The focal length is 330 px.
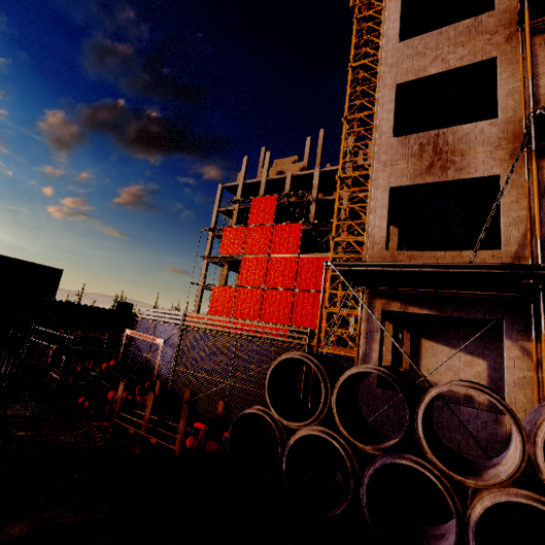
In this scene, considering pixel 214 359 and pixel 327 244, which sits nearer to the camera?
pixel 214 359

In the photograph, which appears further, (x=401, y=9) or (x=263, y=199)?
(x=263, y=199)

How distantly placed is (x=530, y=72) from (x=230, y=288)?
3602 centimetres

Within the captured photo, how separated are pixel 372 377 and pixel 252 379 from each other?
3.80 metres

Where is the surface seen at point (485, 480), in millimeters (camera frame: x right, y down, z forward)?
(2623, 2563, 4404)

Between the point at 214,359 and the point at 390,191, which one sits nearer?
the point at 214,359

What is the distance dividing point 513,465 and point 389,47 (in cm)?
1327

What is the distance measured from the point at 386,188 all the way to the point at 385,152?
1316mm

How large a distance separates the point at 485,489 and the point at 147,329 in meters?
10.0

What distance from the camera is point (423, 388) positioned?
1579cm

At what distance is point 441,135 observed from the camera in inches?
409

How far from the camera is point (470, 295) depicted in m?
9.07

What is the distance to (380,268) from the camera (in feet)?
23.3

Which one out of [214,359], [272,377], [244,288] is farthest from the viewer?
[244,288]

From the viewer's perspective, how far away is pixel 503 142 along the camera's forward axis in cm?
948

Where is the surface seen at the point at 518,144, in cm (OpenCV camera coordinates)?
(676, -354, 928)

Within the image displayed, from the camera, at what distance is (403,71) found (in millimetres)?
11556

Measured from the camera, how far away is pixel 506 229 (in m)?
8.99

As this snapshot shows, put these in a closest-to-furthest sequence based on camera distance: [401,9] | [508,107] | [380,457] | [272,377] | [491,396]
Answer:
[491,396] → [380,457] → [272,377] → [508,107] → [401,9]

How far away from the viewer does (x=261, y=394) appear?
7.82 metres

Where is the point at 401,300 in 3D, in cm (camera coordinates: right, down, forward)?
(372, 79, 989)

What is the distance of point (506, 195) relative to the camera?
30.1ft

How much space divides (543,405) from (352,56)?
29.4m
